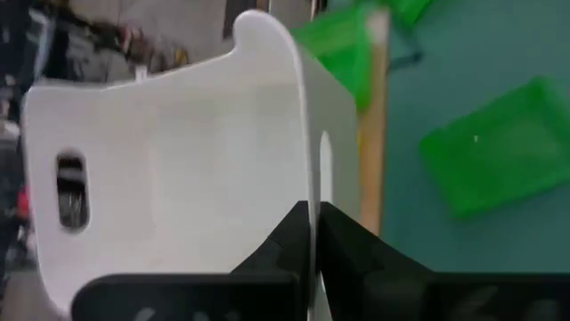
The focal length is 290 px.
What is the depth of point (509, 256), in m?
0.36
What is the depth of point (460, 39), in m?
0.46
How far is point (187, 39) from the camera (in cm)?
280.1
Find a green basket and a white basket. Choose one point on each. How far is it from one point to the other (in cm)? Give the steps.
Green basket: pixel (495, 157), depth ≈ 39.4 cm
White basket: pixel (197, 139), depth ≈ 21.1 cm
Difference across the image ≈ 35.3 cm
Depth difference = 39.4 - 21.1 = 18.3 cm
Total distance = √(difference across the image² + depth difference²) = √(35.3² + 18.3²) = 39.8 cm
